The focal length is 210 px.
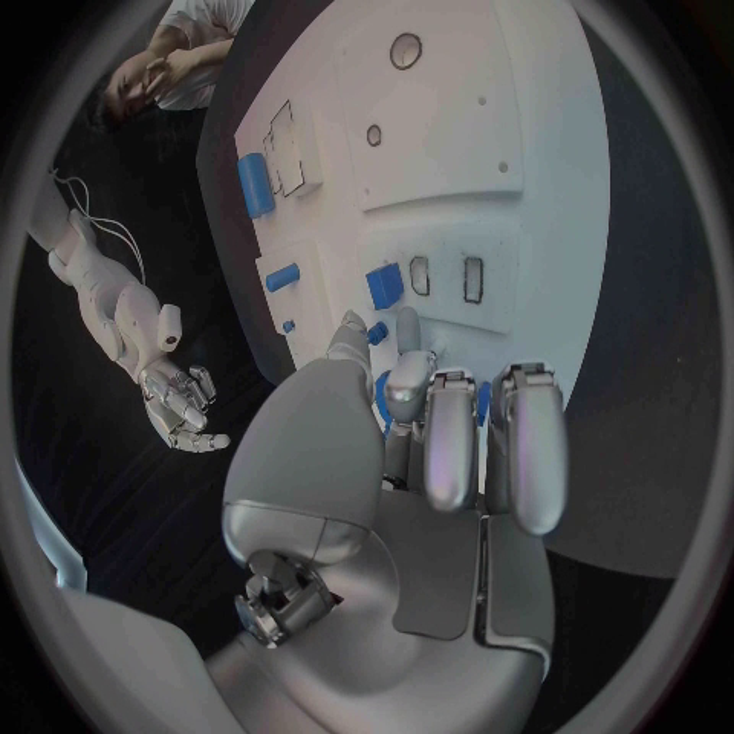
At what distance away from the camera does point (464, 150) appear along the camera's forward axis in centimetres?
8.1

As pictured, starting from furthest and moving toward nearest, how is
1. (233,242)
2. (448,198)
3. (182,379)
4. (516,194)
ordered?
(233,242), (182,379), (448,198), (516,194)

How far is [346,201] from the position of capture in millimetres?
150

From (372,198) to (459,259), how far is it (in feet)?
0.23

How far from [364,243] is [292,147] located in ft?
0.33

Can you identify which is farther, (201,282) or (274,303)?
(201,282)

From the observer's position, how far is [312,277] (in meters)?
0.20

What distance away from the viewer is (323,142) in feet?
0.44

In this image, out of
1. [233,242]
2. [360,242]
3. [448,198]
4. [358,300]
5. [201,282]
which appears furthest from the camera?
[201,282]

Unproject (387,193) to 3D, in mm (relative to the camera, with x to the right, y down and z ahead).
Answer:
(12, -94, 121)

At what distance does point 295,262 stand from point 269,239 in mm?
76

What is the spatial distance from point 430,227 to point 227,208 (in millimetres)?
403

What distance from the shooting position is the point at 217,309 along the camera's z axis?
2.128ft

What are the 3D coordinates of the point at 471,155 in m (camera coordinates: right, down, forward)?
(0.054, -0.091, 0.080)

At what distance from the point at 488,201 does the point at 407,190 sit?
0.163 ft

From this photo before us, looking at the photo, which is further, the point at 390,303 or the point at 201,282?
the point at 201,282

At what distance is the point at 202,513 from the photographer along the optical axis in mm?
561

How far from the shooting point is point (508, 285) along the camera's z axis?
3.97 inches

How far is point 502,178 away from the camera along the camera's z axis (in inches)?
3.04

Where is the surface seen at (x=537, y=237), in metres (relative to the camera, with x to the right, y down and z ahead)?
(0.091, -0.057, 0.083)

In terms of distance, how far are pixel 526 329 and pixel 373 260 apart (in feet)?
0.38

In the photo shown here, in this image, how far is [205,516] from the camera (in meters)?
0.56

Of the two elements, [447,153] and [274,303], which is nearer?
[447,153]
